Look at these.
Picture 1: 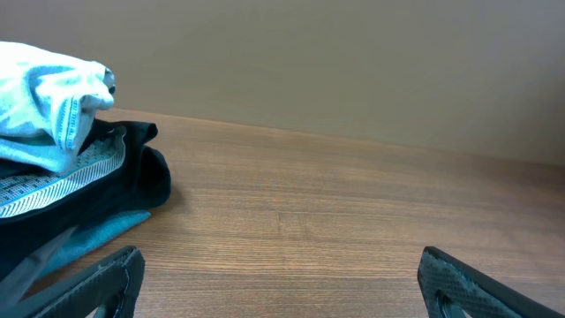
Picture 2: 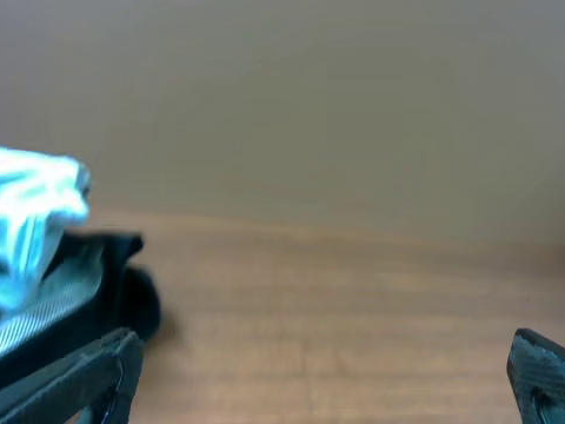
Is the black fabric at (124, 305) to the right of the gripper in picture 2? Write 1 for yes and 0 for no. 0
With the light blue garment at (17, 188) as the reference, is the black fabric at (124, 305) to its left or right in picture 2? right
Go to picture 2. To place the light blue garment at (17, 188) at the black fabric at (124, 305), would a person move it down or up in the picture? down
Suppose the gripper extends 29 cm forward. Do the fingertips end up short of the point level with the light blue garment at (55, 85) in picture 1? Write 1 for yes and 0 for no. 0
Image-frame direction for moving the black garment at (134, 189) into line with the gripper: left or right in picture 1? right
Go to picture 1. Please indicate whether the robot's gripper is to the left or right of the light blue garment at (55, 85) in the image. right
